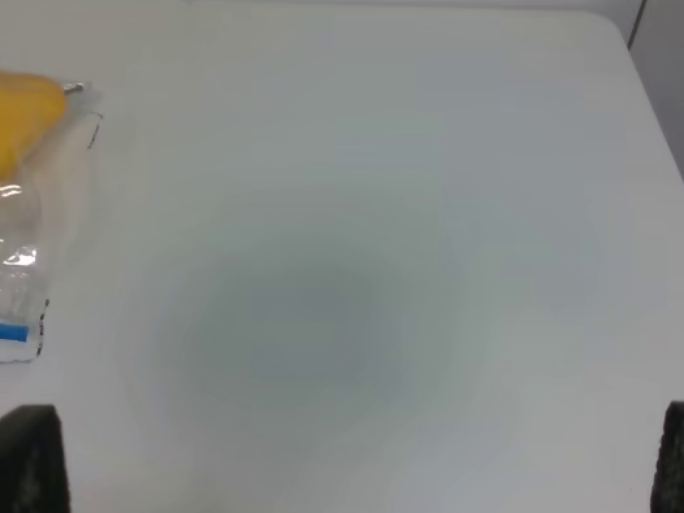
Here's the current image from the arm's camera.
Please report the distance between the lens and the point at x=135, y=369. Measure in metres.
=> 0.442 m
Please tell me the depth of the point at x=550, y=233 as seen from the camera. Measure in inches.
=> 20.5 in
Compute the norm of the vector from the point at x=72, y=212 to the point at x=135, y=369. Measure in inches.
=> 5.5 in
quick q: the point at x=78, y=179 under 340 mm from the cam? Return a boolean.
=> false
